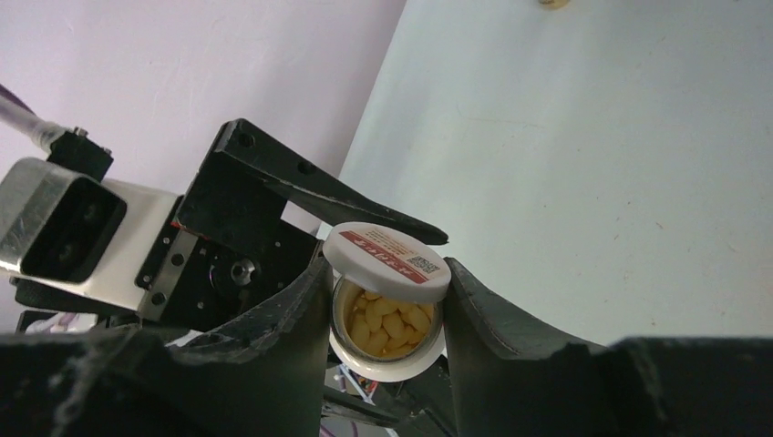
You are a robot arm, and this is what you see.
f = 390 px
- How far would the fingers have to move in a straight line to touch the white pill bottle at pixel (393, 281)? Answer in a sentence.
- From the end effector fingertips to the white pill bottle at pixel (393, 281) it is 4 centimetres.
